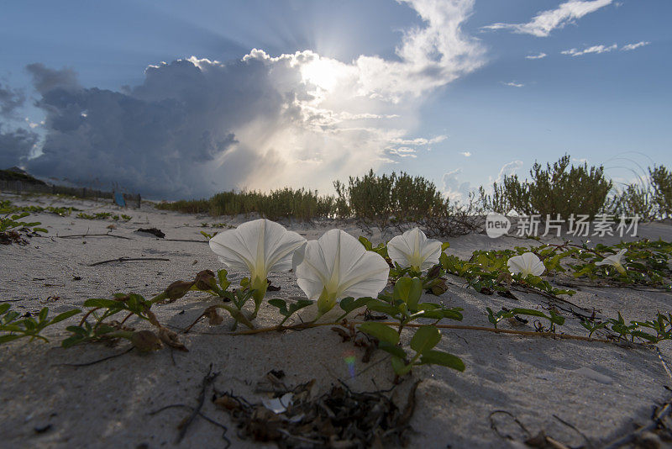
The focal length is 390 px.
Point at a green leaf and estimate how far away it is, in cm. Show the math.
Location: (442, 360)
Opposite edges: (422, 356), (464, 364)
Size in pixels = √((464 − 422)² + (364 − 356)²) = 43 px
Actual size ≈ 2.1 cm
Depth = focal length × actual size ÷ size in pixels = 390 × 2.1 ÷ 43 = 19.0 cm
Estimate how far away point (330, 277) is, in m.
0.245
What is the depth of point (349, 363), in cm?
22.2
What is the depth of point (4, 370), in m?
0.195
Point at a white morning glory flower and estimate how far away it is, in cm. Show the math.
Location: (257, 251)
Opposite edges: (212, 250), (303, 243)
Size in pixels = √((303 − 212)² + (250 − 243)²) = 91 px
Actual size ≈ 6.0 cm
Depth = focal length × actual size ÷ size in pixels = 390 × 6.0 ÷ 91 = 25.7 cm
